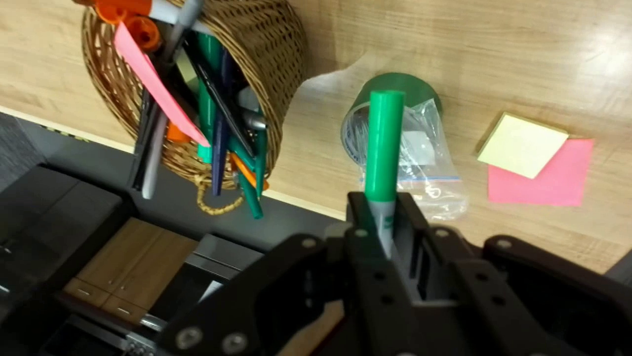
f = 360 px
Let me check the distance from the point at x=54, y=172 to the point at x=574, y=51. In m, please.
About 3.599 m.
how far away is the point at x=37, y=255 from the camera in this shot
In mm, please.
About 2426 mm.
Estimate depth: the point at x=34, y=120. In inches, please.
About 24.9 in.
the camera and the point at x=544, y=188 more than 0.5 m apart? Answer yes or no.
No.
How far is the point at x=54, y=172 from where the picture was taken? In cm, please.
About 298.7 cm.
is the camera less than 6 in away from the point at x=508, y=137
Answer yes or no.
No.
